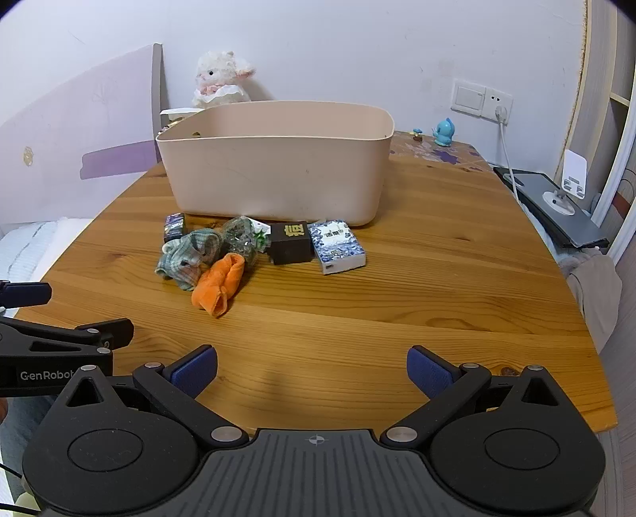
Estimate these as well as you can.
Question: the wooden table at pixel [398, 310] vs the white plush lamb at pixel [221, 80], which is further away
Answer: The white plush lamb is more distant.

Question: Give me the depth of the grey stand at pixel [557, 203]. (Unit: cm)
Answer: Maybe 53.5 centimeters.

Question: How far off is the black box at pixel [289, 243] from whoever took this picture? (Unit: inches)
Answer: The camera is 11.8 inches from the black box at pixel [289, 243].

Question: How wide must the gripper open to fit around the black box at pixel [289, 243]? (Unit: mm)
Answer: Best guess: 42 millimeters.

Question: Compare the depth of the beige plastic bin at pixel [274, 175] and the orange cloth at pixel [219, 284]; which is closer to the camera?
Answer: The orange cloth is in front.

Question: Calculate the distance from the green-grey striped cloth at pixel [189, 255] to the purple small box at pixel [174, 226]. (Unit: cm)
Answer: Around 9.8 centimeters, point to point.

